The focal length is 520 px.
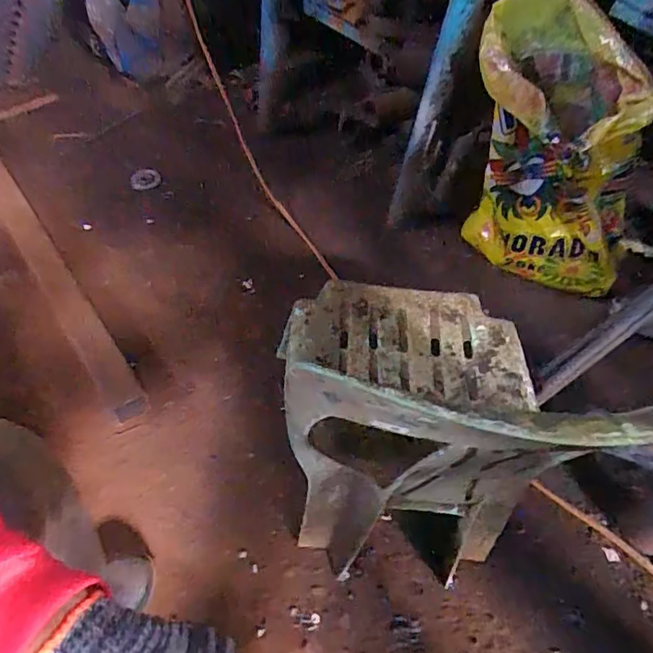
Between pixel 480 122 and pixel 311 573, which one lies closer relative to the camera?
pixel 311 573

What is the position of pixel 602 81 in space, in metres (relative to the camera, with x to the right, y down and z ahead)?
(0.494, -0.439, 0.938)

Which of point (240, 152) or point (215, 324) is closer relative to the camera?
point (215, 324)

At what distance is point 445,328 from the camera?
2.924ft

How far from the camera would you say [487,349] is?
87.0cm

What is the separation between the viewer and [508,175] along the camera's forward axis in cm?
102.1

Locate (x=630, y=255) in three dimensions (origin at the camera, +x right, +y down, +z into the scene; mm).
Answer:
(771, -182, 1352)

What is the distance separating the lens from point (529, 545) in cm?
85.5

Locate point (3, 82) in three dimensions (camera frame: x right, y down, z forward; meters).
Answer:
(-0.972, -0.733, 1.500)

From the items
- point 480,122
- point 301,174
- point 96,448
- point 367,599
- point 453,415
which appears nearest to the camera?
point 453,415

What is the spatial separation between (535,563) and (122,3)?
1687 millimetres

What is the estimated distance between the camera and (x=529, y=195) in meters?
1.039

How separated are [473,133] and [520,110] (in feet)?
1.022

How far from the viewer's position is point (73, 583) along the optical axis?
254 mm

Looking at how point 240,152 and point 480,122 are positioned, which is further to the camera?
point 240,152

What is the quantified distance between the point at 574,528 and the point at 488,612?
209 millimetres

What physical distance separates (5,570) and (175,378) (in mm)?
751

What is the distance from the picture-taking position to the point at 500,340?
34.15 inches

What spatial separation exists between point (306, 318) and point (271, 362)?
17.9 cm

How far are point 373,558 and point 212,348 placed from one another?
1.557 ft

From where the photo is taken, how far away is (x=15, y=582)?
9.56 inches

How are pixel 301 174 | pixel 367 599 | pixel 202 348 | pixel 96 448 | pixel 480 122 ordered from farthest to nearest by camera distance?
pixel 301 174 → pixel 480 122 → pixel 202 348 → pixel 96 448 → pixel 367 599

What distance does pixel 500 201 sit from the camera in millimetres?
1071
